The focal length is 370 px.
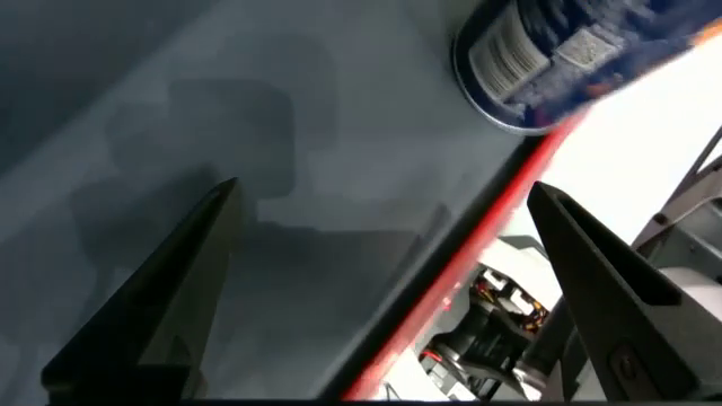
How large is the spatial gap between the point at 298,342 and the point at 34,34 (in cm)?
15.8

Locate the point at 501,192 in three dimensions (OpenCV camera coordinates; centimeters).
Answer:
(6.4, -0.8, 16.6)

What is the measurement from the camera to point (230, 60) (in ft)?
0.509

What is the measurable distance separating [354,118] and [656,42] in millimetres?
102

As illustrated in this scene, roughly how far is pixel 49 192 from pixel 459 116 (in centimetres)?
16.7

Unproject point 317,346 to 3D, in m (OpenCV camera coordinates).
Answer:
(-0.016, 0.052, 0.143)

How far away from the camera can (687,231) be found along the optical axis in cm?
34.1

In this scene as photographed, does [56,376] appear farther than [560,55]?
No

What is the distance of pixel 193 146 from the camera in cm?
14.8

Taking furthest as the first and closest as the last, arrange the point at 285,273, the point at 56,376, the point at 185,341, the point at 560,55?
the point at 285,273 → the point at 560,55 → the point at 185,341 → the point at 56,376

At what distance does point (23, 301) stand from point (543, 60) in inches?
7.83

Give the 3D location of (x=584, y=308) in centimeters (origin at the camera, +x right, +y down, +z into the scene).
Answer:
(5.9, 2.6, 9.7)

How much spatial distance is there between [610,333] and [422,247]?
3.01 inches

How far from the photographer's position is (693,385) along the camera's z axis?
0.065 m

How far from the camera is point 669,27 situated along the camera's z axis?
0.099m

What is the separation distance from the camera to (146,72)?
0.149 metres

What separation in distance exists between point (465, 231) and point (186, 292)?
0.115m

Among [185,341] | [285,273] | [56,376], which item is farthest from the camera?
[285,273]

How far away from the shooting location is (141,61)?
0.150m

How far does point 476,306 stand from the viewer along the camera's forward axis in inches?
37.60

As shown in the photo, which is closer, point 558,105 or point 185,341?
point 185,341

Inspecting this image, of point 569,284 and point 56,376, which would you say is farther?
point 569,284

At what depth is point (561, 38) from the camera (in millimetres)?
115
